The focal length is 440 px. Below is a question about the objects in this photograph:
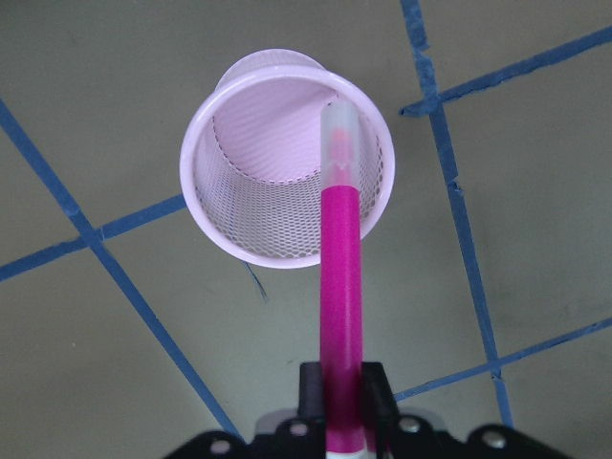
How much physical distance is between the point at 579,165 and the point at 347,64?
181 mm

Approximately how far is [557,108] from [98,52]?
0.923 feet

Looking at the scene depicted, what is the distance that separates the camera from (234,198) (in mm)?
243

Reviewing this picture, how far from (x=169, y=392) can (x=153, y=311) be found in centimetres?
8.4

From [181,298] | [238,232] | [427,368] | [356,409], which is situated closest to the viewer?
[356,409]

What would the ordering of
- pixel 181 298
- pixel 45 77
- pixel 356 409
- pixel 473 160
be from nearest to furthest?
pixel 356 409 → pixel 45 77 → pixel 473 160 → pixel 181 298

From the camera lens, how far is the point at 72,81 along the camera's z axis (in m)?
0.25

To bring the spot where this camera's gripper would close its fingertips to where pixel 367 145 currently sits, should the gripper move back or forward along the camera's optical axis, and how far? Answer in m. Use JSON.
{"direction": "forward", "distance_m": 0.039}

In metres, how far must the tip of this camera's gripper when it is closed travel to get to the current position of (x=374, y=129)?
0.10

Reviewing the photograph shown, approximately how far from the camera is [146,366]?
0.35 metres

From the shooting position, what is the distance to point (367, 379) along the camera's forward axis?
0.467 feet

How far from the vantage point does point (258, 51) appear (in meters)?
0.25

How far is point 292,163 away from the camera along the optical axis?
0.28 m

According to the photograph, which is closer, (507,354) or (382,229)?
(382,229)

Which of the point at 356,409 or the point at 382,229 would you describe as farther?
the point at 382,229

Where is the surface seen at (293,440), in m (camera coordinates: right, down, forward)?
(-0.004, 0.051, 0.108)

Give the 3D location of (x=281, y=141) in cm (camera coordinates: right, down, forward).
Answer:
(-1.6, -5.4, 27.2)

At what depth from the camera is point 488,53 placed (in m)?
0.27

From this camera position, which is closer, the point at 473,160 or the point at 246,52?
the point at 246,52

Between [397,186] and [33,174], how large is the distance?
231 mm

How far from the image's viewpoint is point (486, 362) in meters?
0.39

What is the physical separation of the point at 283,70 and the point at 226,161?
112 mm

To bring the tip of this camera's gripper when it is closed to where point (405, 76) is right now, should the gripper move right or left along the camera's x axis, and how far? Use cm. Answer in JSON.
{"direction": "right", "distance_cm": 4.7}

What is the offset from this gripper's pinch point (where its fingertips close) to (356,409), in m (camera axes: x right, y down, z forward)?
(0.004, 0.001, -0.015)

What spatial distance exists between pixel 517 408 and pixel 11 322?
17.39 inches

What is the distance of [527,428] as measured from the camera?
44.4 cm

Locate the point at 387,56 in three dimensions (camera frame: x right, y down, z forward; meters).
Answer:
(0.047, -0.102, 0.262)
